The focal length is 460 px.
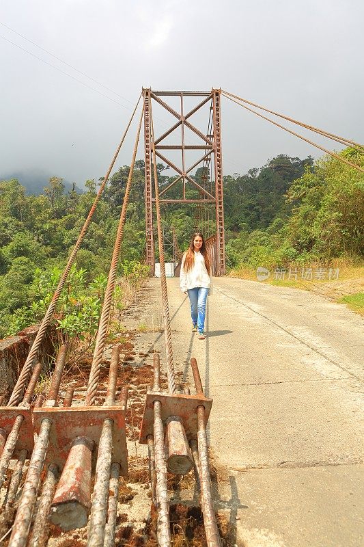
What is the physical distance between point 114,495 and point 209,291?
15.0 feet

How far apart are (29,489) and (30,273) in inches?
1209

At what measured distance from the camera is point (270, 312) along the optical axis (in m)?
7.82

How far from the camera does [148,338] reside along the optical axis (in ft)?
19.5

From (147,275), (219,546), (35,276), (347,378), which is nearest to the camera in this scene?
(219,546)

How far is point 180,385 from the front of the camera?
148 inches

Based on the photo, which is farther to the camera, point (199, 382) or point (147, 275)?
point (147, 275)

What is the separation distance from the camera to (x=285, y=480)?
7.36ft

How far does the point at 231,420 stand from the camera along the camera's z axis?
10.0ft

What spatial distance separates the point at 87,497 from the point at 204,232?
41.8 m

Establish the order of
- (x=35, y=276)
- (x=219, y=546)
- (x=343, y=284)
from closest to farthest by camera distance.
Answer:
(x=219, y=546), (x=35, y=276), (x=343, y=284)

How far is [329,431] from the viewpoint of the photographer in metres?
2.80

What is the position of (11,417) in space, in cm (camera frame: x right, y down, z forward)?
(-71, 60, 192)

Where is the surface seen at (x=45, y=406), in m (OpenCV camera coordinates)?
(-0.53, 0.51, 1.77)

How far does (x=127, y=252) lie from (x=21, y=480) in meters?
29.5

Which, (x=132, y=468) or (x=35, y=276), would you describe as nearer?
(x=132, y=468)

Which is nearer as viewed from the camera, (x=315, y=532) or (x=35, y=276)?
(x=315, y=532)

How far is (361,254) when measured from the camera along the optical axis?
685 inches

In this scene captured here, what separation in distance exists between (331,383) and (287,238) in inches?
726

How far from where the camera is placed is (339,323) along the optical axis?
664cm

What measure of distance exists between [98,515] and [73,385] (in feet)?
9.21

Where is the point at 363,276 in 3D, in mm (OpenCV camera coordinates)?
(5062, 86, 12797)

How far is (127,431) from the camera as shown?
9.16 feet
